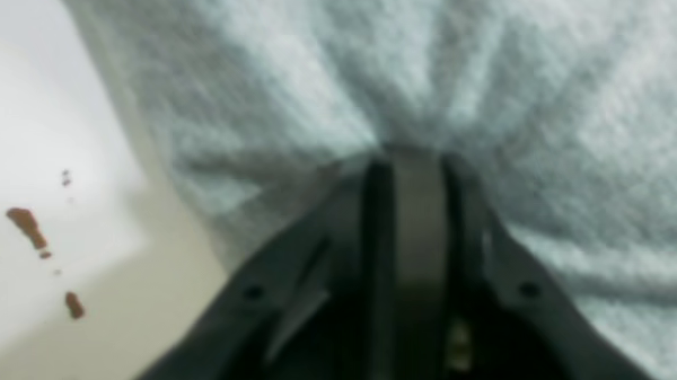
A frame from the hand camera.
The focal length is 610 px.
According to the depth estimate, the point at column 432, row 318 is 0.093 metres from the camera.
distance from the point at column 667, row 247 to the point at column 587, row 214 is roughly 0.019 metres
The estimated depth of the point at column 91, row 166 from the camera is 0.117 metres.
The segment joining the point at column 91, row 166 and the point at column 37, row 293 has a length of 0.026 metres.
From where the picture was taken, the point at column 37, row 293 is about 0.118 metres away.
